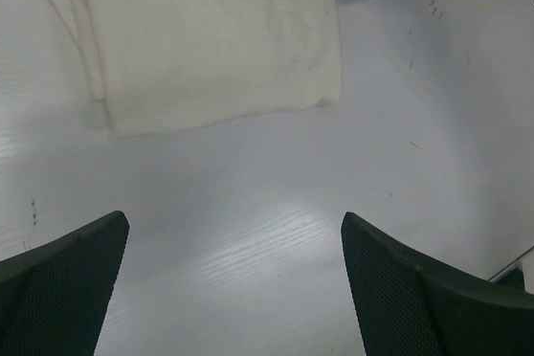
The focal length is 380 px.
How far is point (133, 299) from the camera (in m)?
0.30
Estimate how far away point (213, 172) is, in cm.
33.3
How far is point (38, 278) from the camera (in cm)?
8.7
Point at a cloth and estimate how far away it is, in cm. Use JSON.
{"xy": [194, 35], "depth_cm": 29.0}
